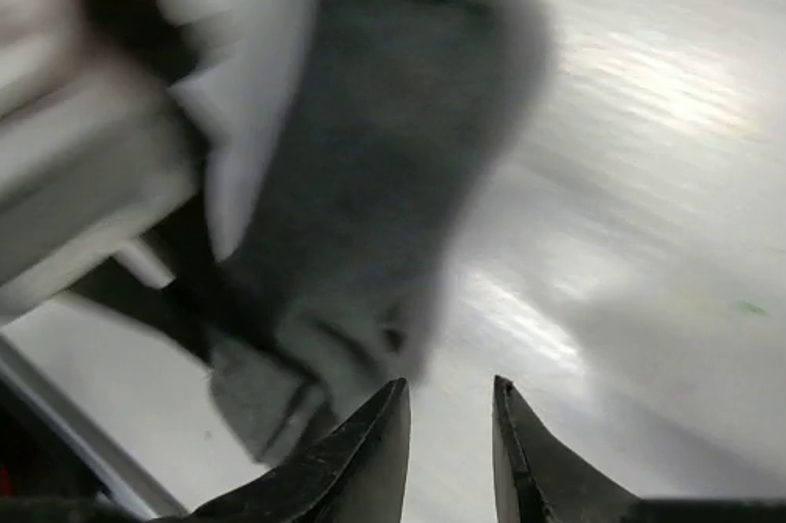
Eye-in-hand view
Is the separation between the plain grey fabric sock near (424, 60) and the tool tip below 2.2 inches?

no

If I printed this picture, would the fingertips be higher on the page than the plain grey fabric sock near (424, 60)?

no

